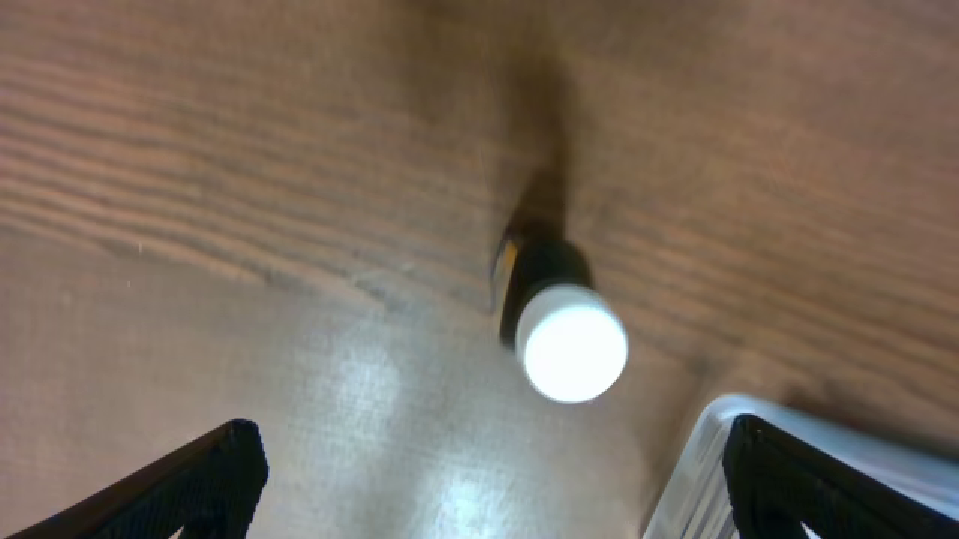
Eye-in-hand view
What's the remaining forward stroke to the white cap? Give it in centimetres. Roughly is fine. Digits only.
4
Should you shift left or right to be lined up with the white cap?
right
